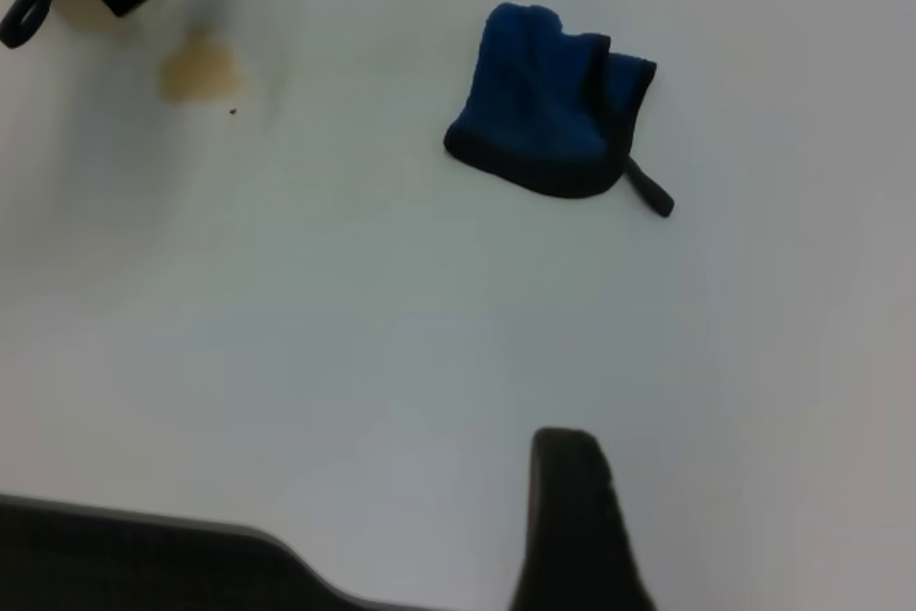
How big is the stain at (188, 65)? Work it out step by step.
Actual size ~ 4.5 cm
Endpoints: (161, 67), (233, 62)
Apparent size = sqrt((233 - 161)**2 + (67 - 62)**2) = 72 px
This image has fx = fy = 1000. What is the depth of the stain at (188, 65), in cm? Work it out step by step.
Depth = focal length * actual size / apparent size = 1000 * 4.5 / 72 = 62.5 cm
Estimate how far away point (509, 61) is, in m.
0.594
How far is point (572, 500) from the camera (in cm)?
10.5
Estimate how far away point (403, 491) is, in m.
0.476
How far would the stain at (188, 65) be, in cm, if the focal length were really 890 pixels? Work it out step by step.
Depth = focal length * actual size / apparent size = 890 * 4.5 / 72 = 55.6 cm
